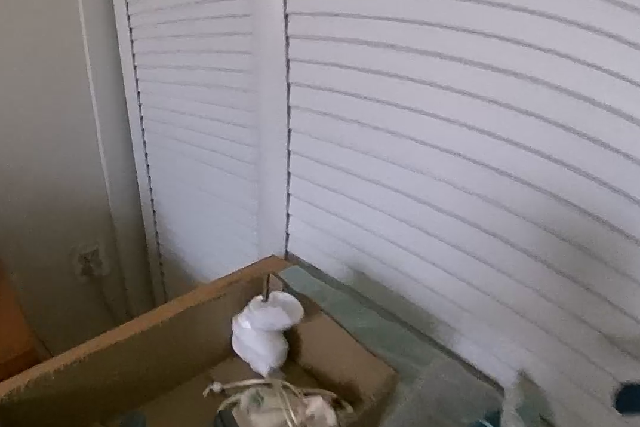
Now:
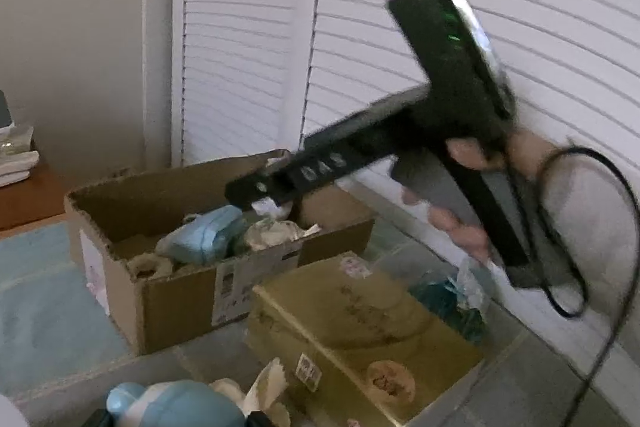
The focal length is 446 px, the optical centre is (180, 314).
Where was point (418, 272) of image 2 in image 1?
[449, 417]
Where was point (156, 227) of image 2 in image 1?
[114, 410]
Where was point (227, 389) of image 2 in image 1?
out of view
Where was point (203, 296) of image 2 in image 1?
out of view
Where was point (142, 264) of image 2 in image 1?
out of view
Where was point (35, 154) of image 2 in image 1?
out of view
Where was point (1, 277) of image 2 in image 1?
out of view
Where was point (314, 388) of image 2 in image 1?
out of view
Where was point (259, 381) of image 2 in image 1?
out of view
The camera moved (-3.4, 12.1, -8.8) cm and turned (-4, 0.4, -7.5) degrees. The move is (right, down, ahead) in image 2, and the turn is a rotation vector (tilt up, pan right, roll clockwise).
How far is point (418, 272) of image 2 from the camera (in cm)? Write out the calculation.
Match in image 1: (449, 417)
Lens distortion: too large to triangulate
Depth ~ 38.3 cm
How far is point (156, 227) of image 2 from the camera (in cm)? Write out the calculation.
Match in image 1: (114, 410)
Lens distortion: small
With the camera's turn undone = (114, 410) rotated by (4, -0.4, 7.5) degrees = (102, 369)
Disparity in y = 369 - 227 = 142 px
Pixels from centre = 369 - 314 = 55 px
Depth = (focal length * move down - pixels from centre * move ahead) / disparity = (446 * 12.1 - 55 * (-8.8)) / 142 = (5396.6 - (-484)) / 142 = 5880.6 / 142 = 41.4 cm
